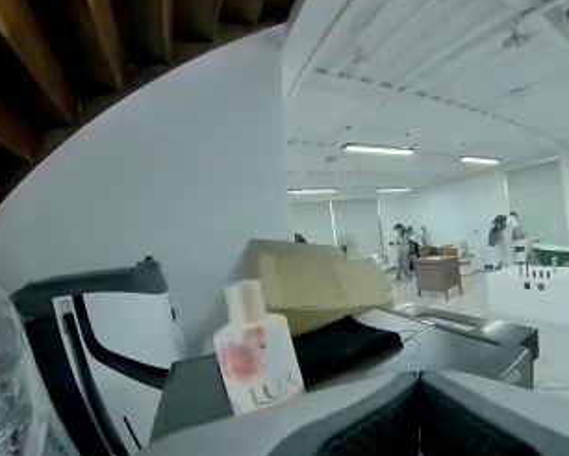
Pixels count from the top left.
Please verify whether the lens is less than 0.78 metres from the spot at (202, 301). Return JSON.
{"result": false}
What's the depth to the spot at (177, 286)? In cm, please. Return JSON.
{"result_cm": 155.1}
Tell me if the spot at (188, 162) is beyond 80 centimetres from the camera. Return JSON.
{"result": true}
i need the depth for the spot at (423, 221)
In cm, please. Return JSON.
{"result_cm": 531.7}
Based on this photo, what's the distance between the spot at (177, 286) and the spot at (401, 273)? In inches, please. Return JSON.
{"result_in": 182.9}
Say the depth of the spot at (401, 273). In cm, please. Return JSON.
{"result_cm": 518.5}
